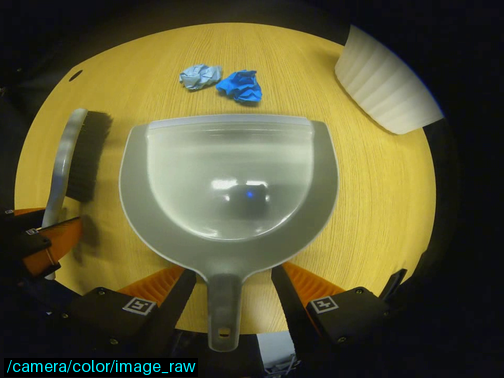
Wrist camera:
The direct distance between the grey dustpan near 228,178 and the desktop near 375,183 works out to 7.2 inches.
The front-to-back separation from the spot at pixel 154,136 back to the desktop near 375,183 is 1.2 inches.
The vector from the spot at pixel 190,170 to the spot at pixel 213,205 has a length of 1.7 inches.
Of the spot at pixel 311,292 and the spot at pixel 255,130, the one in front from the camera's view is the spot at pixel 311,292.
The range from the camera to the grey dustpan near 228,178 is 5.9 inches.
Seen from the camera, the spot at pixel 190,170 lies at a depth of 5.8 inches.
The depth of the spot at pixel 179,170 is 5.8 inches.
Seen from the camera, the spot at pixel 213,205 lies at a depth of 5.8 inches.
